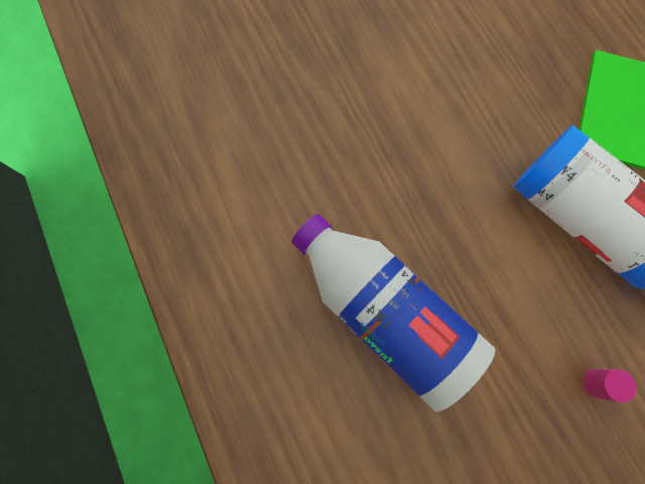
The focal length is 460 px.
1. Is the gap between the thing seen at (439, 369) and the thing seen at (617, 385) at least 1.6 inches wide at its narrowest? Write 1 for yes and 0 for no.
1
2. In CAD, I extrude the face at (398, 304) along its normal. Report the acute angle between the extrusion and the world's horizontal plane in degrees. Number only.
88
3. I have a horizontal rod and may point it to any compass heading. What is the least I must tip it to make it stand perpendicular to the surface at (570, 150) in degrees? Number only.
86
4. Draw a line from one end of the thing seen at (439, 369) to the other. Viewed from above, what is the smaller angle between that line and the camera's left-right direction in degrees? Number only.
44
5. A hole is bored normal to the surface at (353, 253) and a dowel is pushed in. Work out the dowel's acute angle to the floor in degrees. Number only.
58
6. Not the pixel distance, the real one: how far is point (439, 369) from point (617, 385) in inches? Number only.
5.3
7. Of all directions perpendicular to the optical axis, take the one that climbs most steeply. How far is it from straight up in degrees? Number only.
76
